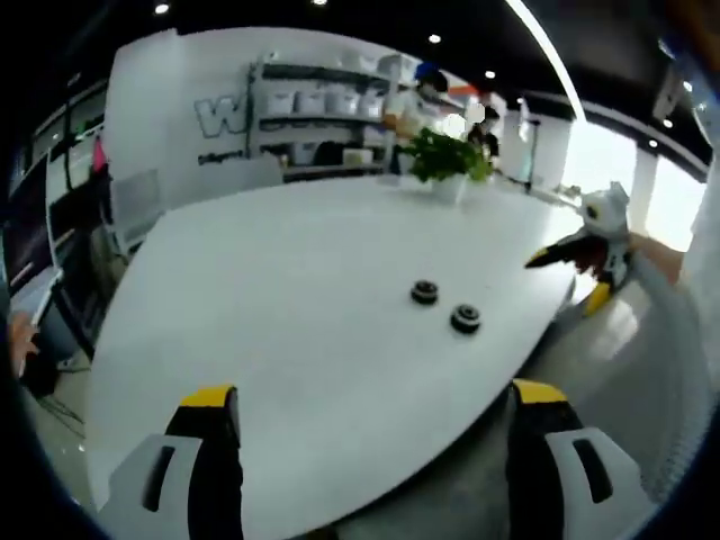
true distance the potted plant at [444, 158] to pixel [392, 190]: 29cm
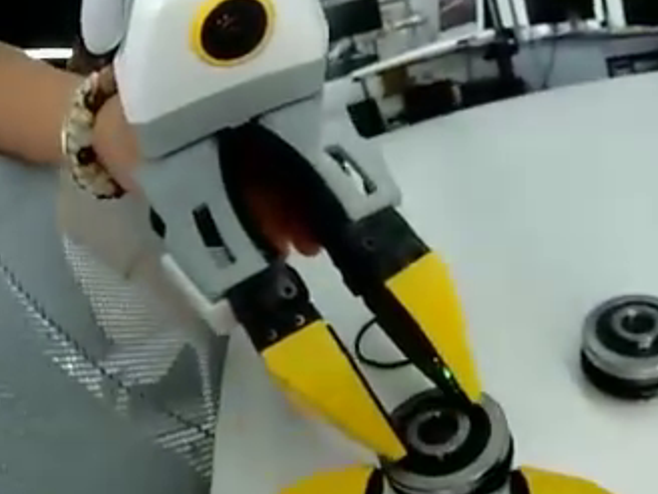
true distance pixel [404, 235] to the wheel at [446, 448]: 7cm
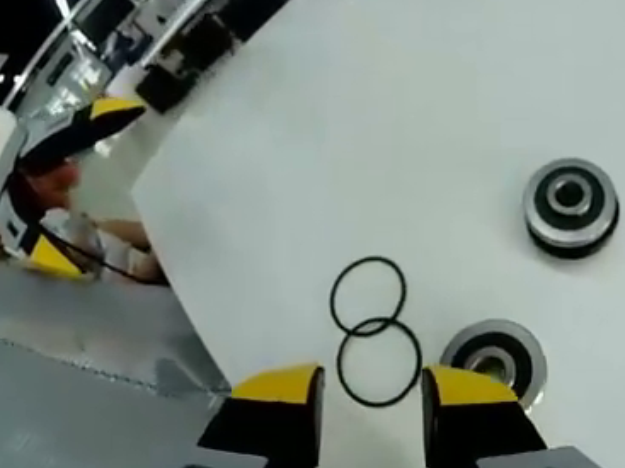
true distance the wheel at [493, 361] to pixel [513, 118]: 14cm
